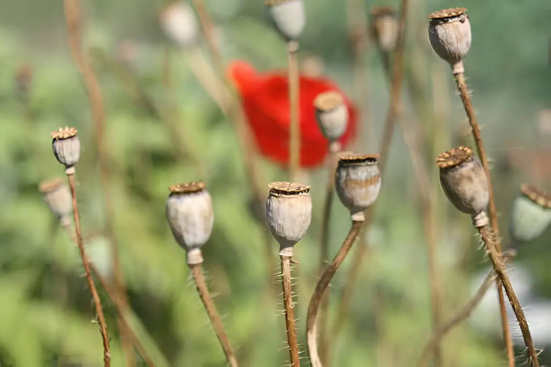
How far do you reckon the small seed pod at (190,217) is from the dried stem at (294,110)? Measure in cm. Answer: about 7.4 cm
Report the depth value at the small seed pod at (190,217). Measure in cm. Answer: about 21.9 cm
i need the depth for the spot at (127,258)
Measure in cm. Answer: about 40.2 cm
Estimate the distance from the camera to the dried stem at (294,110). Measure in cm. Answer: about 28.2 cm
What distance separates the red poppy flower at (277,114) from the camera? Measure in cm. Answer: about 40.9 cm
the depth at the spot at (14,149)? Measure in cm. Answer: about 43.2 cm
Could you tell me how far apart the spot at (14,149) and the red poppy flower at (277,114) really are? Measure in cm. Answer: about 11.9 cm
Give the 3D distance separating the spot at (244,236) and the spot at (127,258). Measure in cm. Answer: about 5.6 cm
